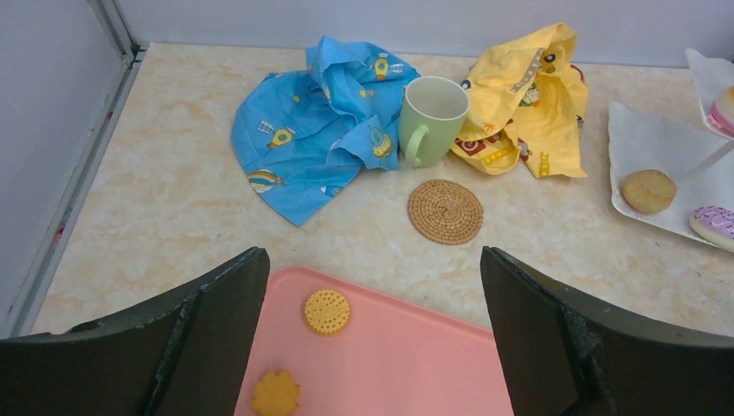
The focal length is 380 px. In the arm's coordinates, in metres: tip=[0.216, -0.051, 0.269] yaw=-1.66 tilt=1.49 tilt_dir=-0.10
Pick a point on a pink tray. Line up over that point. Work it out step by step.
Pink tray: pixel (408, 363)
Where the gripper would land: (345, 384)
Error right in the image: about 0.063 m
Error up in the image: about 0.021 m
Image right, in the arm's axes = (cos(yaw), sin(yaw)) = (cos(-1.66), sin(-1.66)) = (-0.089, -0.996)
Image up, in the arm's axes = (-sin(yaw), cos(yaw)) = (0.996, -0.089)
Move = error right * image right + error up * image up = 0.063 * (-0.089, -0.996) + 0.021 * (0.996, -0.089) = (0.015, -0.065) m
Target = tip + move = (0.216, -0.051) + (0.015, -0.065) = (0.231, -0.116) m
Distance to move = sqrt(0.015^2 + (-0.065)^2) = 0.067 m
Lined up before the move (within 0.02 m)? 0.067 >= 0.02, so no
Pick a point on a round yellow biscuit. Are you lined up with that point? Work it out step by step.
Round yellow biscuit: pixel (327, 303)
Where the gripper would land: (345, 384)
Error right in the image: about -0.022 m
Error up in the image: about 0.076 m
Image right, in the arm's axes = (cos(yaw), sin(yaw)) = (cos(-1.66), sin(-1.66)) = (-0.089, -0.996)
Image up, in the arm's axes = (-sin(yaw), cos(yaw)) = (0.996, -0.089)
Move = error right * image right + error up * image up = -0.022 * (-0.089, -0.996) + 0.076 * (0.996, -0.089) = (0.078, 0.015) m
Target = tip + move = (0.216, -0.051) + (0.078, 0.015) = (0.294, -0.036) m
Distance to move = sqrt(0.078^2 + 0.015^2) = 0.079 m
Lined up (within 0.02 m)? 0.079 >= 0.02, so no
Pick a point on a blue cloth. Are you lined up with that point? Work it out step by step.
Blue cloth: pixel (314, 129)
Where the gripper would land: (345, 384)
Error right in the image: about -0.058 m
Error up in the image: about 0.323 m
Image right, in the arm's axes = (cos(yaw), sin(yaw)) = (cos(-1.66), sin(-1.66)) = (-0.089, -0.996)
Image up, in the arm's axes = (-sin(yaw), cos(yaw)) = (0.996, -0.089)
Move = error right * image right + error up * image up = -0.058 * (-0.089, -0.996) + 0.323 * (0.996, -0.089) = (0.327, 0.029) m
Target = tip + move = (0.216, -0.051) + (0.327, 0.029) = (0.543, -0.022) m
Distance to move = sqrt(0.327^2 + 0.029^2) = 0.328 m
Lined up (within 0.02 m)? 0.328 >= 0.02, so no
